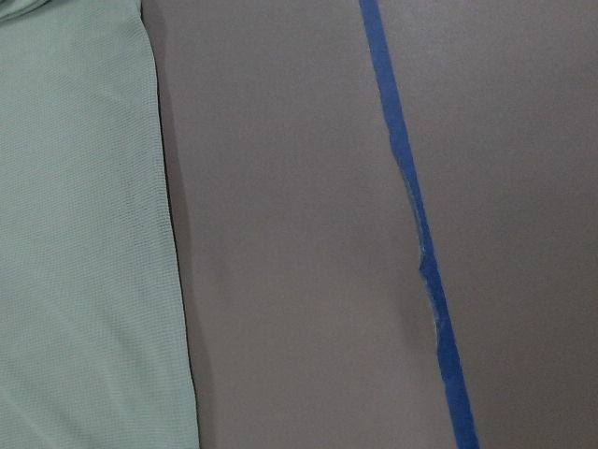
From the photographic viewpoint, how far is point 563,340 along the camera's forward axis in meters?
0.199

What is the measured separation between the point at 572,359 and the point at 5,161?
367 mm

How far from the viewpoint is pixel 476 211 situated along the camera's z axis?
0.217m

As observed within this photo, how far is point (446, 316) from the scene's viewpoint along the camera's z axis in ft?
0.703

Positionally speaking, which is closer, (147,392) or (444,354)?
(444,354)

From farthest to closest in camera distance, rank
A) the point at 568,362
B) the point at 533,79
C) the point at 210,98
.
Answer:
1. the point at 210,98
2. the point at 533,79
3. the point at 568,362

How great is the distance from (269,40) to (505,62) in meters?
0.133

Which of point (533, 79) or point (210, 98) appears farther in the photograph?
point (210, 98)

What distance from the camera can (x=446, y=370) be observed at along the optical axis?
0.693 ft

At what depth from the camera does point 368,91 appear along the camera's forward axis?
0.241 m

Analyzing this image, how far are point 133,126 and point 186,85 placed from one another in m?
0.044

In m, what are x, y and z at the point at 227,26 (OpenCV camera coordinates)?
(-0.046, -0.124, 0.272)

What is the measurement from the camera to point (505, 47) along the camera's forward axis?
224mm

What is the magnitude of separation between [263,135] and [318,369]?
13.6 cm

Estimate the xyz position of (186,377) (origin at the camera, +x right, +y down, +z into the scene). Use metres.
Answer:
(-0.065, 0.088, 0.247)

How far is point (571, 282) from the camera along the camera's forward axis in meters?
0.202

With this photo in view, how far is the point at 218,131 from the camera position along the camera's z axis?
26.4 centimetres

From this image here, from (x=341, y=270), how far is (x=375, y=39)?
13.1 centimetres

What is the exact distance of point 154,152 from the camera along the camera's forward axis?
10.68 inches

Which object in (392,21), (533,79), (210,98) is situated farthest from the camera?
(210,98)

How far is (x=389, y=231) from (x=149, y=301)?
0.148 m

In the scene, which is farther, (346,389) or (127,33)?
(127,33)

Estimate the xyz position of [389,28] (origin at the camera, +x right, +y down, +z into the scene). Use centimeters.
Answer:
(5.0, -10.9, 24.2)
